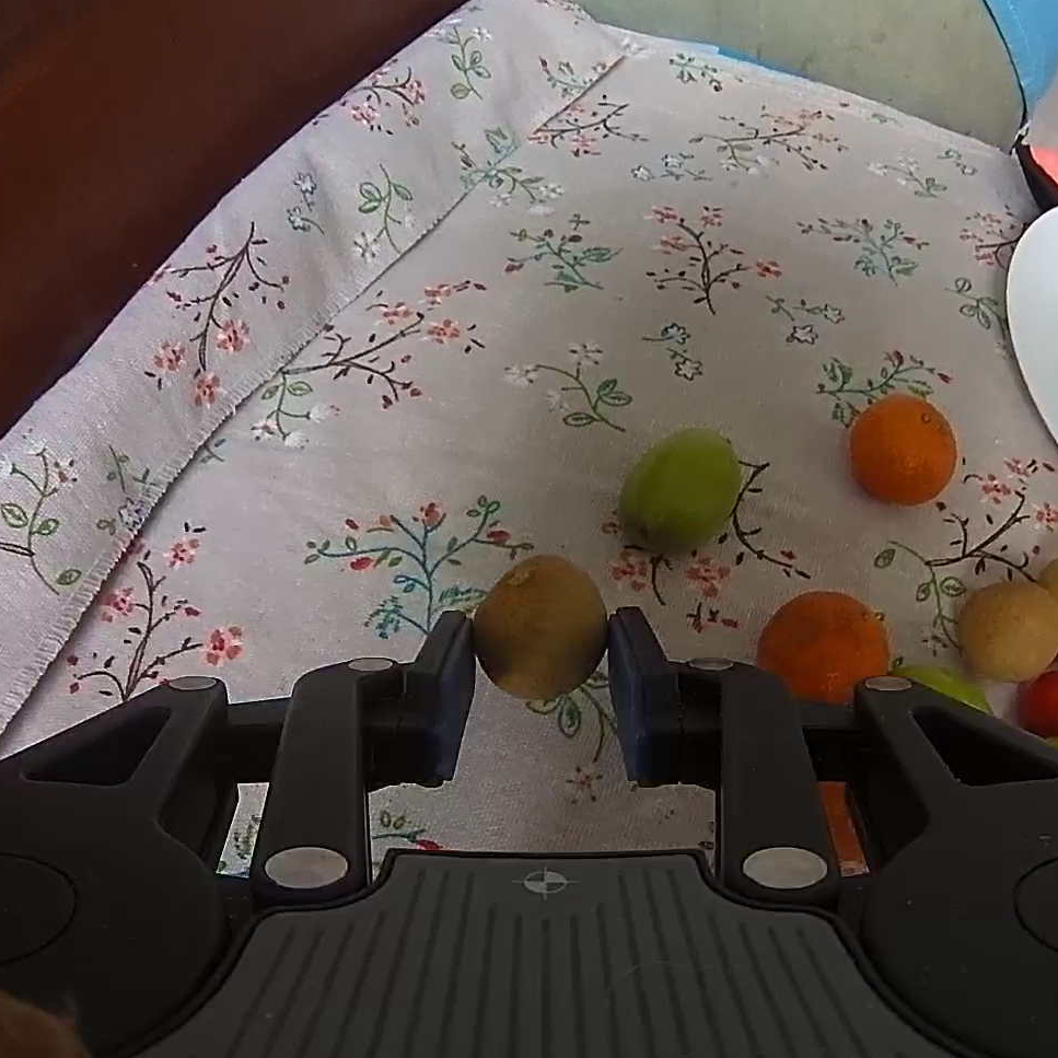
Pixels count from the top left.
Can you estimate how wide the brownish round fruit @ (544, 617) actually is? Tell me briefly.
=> 2.3 centimeters wide.
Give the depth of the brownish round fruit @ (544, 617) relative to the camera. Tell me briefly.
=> Maybe 14.0 centimeters.
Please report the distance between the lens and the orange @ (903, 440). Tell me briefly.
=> Around 21.2 centimeters.
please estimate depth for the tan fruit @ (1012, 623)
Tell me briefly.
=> Estimated at 17.9 centimeters.
